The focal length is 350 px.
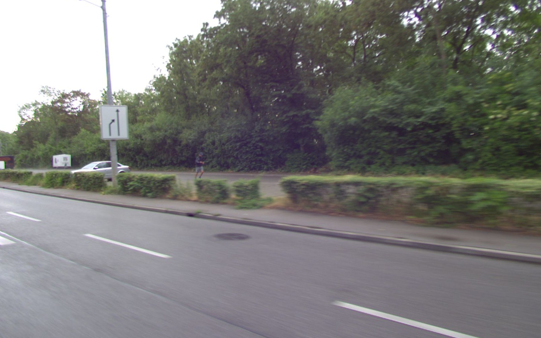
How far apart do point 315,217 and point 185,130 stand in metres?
36.9

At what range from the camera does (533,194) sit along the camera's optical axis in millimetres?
6787

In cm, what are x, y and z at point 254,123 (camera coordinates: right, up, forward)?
(-161, 437, 3453)

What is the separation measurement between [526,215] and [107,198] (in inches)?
546

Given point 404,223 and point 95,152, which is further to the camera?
point 95,152

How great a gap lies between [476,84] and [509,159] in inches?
245

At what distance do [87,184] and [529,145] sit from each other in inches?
846

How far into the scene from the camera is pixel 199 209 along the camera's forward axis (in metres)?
10.0

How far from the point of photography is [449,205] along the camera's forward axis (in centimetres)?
752

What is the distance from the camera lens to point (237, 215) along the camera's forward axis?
375 inches

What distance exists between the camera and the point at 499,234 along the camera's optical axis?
6.76 m

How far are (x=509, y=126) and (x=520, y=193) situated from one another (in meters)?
12.4

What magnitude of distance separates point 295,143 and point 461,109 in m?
18.1

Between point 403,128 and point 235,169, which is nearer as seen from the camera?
point 403,128

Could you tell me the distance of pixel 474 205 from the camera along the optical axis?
727cm

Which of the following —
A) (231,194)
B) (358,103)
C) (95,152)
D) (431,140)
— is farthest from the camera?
(95,152)

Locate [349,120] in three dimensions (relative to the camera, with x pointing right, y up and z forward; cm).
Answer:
(465, 278, 2108)

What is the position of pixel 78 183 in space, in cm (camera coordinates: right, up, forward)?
(-1058, -77, 1876)

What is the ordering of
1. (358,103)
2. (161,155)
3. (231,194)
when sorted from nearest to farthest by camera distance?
(231,194)
(358,103)
(161,155)

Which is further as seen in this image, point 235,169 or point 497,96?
point 235,169

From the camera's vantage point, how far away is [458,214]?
739cm

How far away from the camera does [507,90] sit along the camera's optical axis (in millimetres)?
18044

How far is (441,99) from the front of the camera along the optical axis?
18833mm
